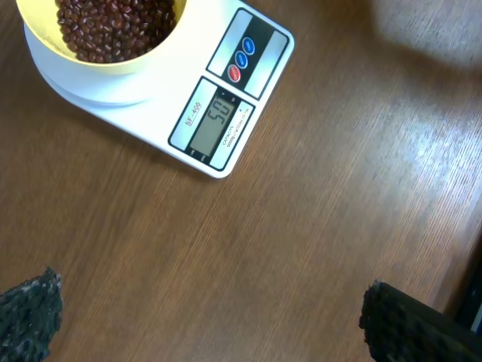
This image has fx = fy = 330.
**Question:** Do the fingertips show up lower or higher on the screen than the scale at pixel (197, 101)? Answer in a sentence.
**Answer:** The fingertips are lower in the 2D image.

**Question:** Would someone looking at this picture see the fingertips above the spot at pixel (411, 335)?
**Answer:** Yes.

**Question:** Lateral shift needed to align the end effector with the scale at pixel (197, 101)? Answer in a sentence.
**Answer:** The side offset from the fingertips to the scale at pixel (197, 101) works out to 0.7 in to the left.

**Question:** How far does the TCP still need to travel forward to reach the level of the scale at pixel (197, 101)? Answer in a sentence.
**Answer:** In the gripper's forward direction, the gap from the tips to the scale at pixel (197, 101) measures 8.6 in.

